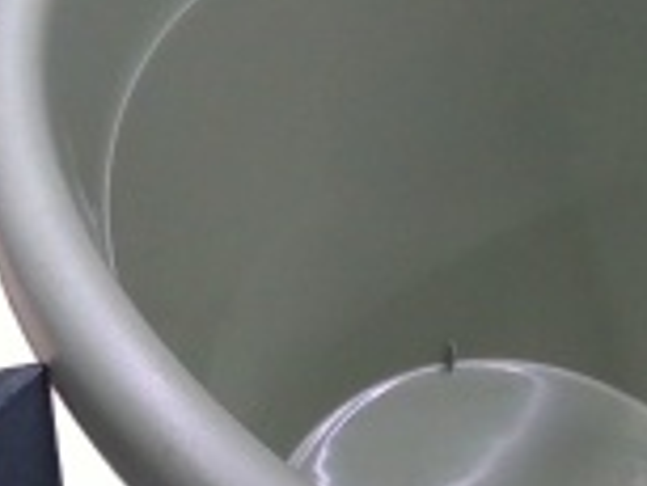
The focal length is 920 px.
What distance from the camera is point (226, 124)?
197 millimetres

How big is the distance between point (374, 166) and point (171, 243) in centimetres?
6.1

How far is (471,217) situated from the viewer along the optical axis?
0.784ft

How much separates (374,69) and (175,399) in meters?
0.144

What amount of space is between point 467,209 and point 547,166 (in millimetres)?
23

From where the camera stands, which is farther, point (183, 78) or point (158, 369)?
point (183, 78)

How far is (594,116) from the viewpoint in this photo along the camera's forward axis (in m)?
0.231

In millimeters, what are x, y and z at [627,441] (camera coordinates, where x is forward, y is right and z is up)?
(240, 83, -54)

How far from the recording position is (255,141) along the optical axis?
204 mm

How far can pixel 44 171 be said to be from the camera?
4.22 inches

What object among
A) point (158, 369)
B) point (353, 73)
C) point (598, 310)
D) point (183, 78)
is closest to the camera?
point (158, 369)

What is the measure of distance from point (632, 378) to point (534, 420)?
0.099 feet

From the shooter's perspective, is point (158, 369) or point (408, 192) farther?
point (408, 192)

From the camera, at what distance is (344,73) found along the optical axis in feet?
0.704

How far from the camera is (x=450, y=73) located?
224 millimetres

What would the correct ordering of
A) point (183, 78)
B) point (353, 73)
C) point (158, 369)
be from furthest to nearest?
point (353, 73)
point (183, 78)
point (158, 369)

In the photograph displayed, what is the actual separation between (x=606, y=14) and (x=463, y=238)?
0.066 metres

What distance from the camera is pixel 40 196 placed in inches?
4.11

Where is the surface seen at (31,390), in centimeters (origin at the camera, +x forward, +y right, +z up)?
(8.5, -2.6, -1.3)

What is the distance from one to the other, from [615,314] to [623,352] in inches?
0.44

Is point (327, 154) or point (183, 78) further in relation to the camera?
point (327, 154)

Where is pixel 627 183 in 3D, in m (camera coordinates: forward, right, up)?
(0.235, 0.080, 0.016)

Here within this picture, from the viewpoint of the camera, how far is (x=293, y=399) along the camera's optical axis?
23.4cm
